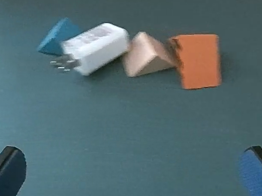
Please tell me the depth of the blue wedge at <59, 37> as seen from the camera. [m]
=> 0.221 m
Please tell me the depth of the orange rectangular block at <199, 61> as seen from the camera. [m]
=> 0.205 m
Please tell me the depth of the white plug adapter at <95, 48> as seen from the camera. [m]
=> 0.199 m
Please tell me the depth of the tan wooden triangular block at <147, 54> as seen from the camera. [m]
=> 0.210 m
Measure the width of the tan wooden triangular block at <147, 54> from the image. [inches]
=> 1.5 in
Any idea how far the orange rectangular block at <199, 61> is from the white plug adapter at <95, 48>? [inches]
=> 3.2 in
